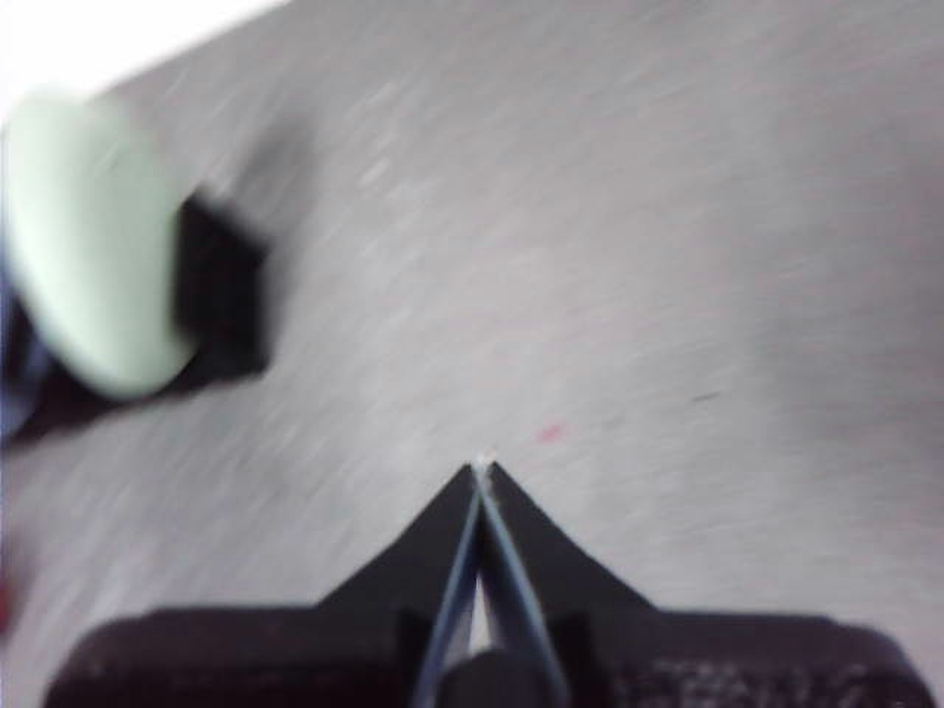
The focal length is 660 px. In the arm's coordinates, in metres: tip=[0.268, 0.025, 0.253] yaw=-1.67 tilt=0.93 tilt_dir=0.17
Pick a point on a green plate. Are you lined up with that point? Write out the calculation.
Green plate: at (93, 251)
Where the gripper would land, going straight down: (637, 631)
Gap right in the image ≈ -0.248 m
Gap up in the image ≈ 0.177 m
Image right, in the arm's axes = (cos(yaw), sin(yaw)) = (cos(-1.67), sin(-1.67)) = (-0.099, -0.995)
Image up, in the arm's axes = (-sin(yaw), cos(yaw)) = (0.995, -0.099)
Move = gap right · image right + gap up · image up = -0.248 · (-0.099, -0.995) + 0.177 · (0.995, -0.099) = (0.201, 0.229) m
Target = tip + move = (0.268, 0.025) + (0.201, 0.229) = (0.469, 0.254) m
Length of the move = √(0.201² + 0.229²) = 0.305 m
Lined up (within 0.02 m)? 0.305 ≥ 0.02, so no
